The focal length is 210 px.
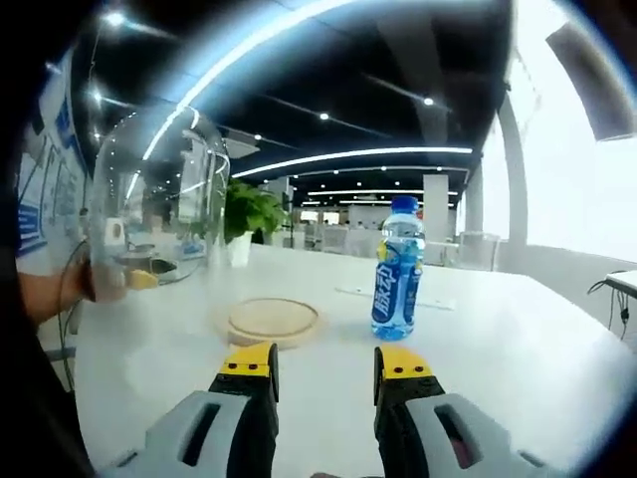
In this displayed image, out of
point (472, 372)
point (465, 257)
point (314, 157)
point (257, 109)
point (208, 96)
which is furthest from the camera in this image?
point (314, 157)

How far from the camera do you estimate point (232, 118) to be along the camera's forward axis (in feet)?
9.502

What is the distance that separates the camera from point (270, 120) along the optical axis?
311.0 centimetres

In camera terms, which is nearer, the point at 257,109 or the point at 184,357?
the point at 184,357

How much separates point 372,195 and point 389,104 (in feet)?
8.132

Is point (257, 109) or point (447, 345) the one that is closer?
point (447, 345)

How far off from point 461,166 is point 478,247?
3.202 m

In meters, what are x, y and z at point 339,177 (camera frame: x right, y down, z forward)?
(0.330, -1.612, 4.918)

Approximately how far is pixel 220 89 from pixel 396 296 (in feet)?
11.079

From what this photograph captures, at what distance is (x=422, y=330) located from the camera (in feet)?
0.990

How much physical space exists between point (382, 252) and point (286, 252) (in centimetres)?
92.2

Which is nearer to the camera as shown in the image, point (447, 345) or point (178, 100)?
point (447, 345)

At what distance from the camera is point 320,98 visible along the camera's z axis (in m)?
2.534

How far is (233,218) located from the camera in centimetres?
63.6

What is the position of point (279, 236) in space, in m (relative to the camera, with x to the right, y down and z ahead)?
(-0.984, -0.161, 4.320)

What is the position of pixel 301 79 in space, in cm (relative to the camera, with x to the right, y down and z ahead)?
(-33.2, -217.7, 212.7)

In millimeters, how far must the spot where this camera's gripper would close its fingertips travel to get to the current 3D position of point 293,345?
161

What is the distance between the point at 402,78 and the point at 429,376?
3007 mm

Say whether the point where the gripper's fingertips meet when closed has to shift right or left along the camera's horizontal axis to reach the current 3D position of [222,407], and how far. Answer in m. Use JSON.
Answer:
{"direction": "left", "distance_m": 0.045}

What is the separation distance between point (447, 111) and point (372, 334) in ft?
11.311

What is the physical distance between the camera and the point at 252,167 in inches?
189.02

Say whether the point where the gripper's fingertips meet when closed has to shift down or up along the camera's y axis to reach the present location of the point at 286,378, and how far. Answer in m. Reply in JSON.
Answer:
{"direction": "down", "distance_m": 0.086}

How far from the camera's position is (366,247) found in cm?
126.6

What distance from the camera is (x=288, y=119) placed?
3.072 m

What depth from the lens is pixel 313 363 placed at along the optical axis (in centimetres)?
21.7

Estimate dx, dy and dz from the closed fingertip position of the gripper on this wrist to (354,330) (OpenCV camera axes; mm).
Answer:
(34, 81, 184)

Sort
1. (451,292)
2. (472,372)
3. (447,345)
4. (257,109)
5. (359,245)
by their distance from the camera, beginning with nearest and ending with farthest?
(472,372), (447,345), (451,292), (359,245), (257,109)
